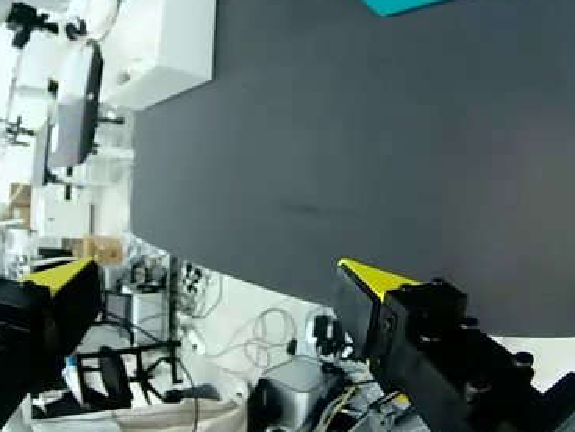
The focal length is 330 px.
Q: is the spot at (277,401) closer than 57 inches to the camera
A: Yes.
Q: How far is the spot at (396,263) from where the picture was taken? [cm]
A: 41.2 centimetres.
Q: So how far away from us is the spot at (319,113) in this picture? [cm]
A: 48.5 centimetres.
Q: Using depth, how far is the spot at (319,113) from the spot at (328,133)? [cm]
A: 3.8 centimetres.
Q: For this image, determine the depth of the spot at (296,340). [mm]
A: 1464 millimetres.
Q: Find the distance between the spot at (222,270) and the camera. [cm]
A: 64.0 centimetres.
